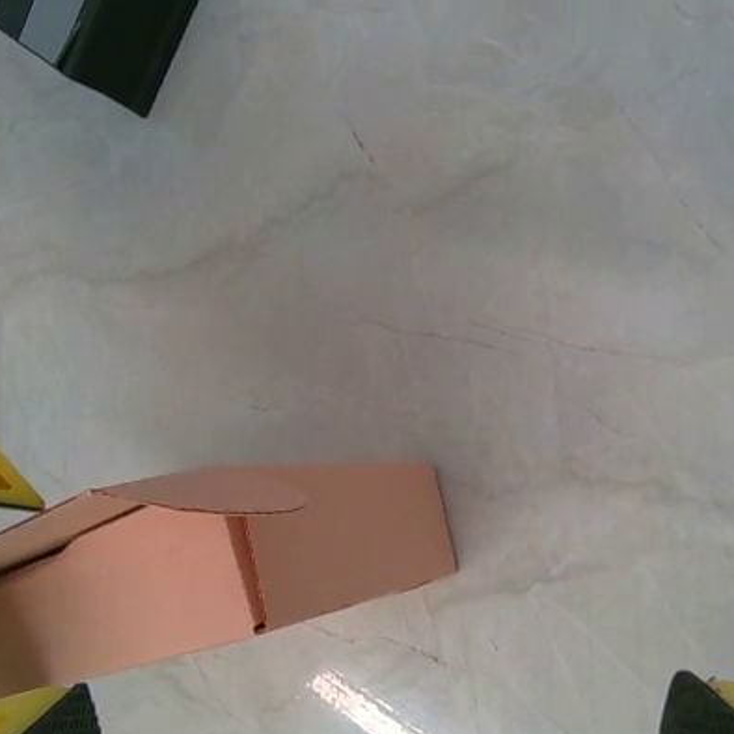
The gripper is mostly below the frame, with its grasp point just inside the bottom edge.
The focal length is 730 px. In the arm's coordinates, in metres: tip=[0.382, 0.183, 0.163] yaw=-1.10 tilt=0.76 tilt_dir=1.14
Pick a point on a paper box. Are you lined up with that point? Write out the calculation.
Paper box: pixel (136, 574)
Spot straight below the gripper: (637, 607)
Offset right in the image ≈ -0.104 m
Offset up in the image ≈ 0.015 m
Image right, in the arm's axes = (cos(yaw), sin(yaw)) = (cos(-1.10), sin(-1.10)) = (0.454, -0.891)
Image up, in the arm's axes = (-sin(yaw), cos(yaw)) = (0.891, 0.454)
Move = offset right · image right + offset up · image up = -0.104 · (0.454, -0.891) + 0.015 · (0.891, 0.454) = (-0.034, 0.099) m
Target = tip + move = (0.382, 0.183) + (-0.034, 0.099) = (0.348, 0.282) m
Length of the move = √((-0.034)² + 0.099²) = 0.105 m
Lined up (within 0.02 m)? 0.105 ≥ 0.02, so no
